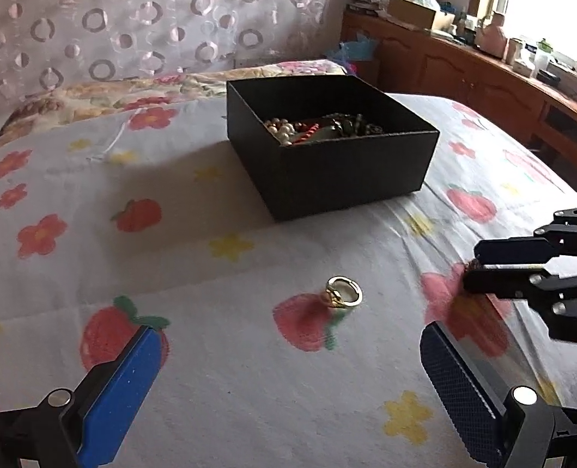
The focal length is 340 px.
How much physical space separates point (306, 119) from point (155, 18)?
1.835m

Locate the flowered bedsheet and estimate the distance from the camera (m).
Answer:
(238, 436), 0.121 m

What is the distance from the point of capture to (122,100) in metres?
1.007

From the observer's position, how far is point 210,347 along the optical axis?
0.151m

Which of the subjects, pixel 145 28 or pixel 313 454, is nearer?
pixel 313 454

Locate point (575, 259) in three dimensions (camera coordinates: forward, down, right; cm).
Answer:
(21.6, 2.3, 25.5)

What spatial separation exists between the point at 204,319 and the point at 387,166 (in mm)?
154

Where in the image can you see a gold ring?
[345,291]

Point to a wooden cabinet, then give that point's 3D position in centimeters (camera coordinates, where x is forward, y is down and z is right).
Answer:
(484,66), at (116.2, -74.5, 86.3)

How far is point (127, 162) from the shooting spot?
0.860 feet

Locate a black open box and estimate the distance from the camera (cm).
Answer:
[336,180], 21.1 cm

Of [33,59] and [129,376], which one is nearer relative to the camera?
[129,376]

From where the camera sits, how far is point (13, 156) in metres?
0.267

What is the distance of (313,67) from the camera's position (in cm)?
130.0

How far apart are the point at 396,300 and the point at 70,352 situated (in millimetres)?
179

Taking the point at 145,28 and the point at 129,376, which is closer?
the point at 129,376

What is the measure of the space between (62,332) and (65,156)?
200mm

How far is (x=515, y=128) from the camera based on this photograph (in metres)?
1.114

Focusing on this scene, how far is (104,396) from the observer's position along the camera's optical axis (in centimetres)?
6.8

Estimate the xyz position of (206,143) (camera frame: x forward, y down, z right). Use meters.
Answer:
(0.289, -0.082, -0.074)

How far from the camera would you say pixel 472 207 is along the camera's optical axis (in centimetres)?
25.3
